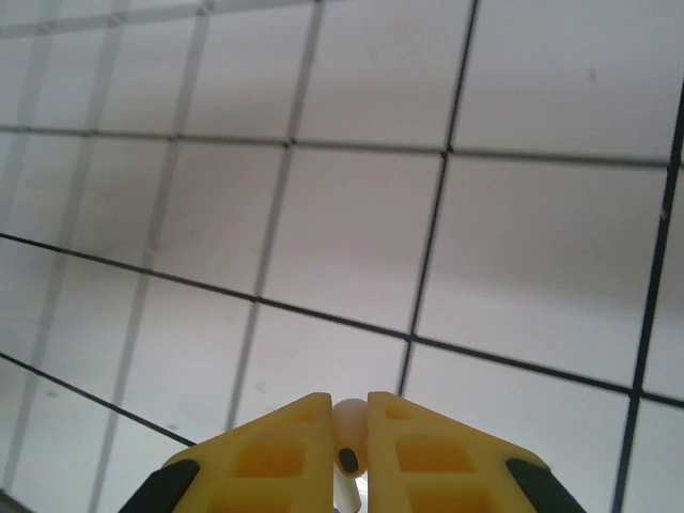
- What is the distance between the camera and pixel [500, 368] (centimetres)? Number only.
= 20.1
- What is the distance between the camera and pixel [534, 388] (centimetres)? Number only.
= 19.3
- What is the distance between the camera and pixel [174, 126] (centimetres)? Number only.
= 31.2
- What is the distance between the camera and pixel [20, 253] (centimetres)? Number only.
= 37.0
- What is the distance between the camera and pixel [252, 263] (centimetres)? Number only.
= 26.7
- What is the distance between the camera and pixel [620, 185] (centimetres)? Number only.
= 19.0
